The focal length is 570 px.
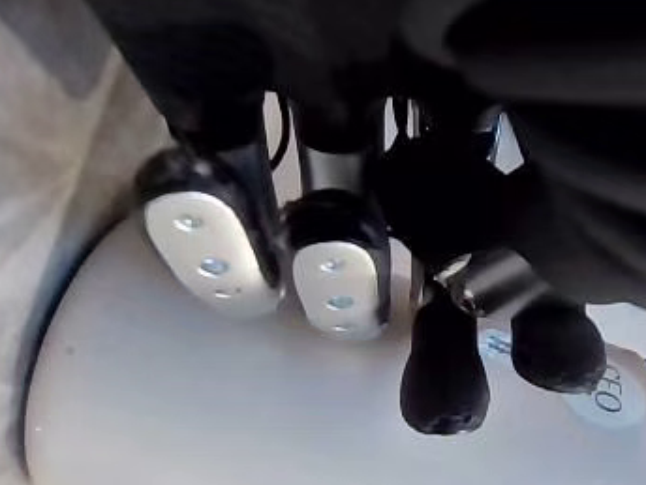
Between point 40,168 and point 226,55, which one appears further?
point 40,168

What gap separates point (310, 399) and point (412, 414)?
0.096 feet

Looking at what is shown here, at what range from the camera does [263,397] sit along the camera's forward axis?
121 mm

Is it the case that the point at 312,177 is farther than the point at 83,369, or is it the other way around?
the point at 83,369

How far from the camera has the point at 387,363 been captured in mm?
121

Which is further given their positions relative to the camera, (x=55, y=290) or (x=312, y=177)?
(x=55, y=290)

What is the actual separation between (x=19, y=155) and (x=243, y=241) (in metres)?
0.038

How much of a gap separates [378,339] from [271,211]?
38 millimetres

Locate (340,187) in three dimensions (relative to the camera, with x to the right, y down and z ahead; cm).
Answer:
(0.3, -0.9, 10.0)

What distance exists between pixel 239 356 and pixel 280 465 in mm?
25

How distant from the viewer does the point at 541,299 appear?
91mm

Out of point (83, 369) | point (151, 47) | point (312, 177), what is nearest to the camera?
point (151, 47)

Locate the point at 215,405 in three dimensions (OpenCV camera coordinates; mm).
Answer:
(-23, 34, 121)

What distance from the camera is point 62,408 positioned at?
0.125m

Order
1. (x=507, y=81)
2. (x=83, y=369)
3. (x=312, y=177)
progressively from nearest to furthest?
1. (x=507, y=81)
2. (x=312, y=177)
3. (x=83, y=369)

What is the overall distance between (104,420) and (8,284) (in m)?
0.033

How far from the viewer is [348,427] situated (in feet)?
0.386

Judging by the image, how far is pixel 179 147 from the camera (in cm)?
9.2

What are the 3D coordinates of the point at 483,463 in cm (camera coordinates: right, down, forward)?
(3.4, 4.7, 11.3)

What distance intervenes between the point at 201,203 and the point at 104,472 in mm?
71

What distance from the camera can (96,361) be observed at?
12.6cm

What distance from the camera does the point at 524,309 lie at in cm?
9.4

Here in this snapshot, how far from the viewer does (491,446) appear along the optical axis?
11.4 cm
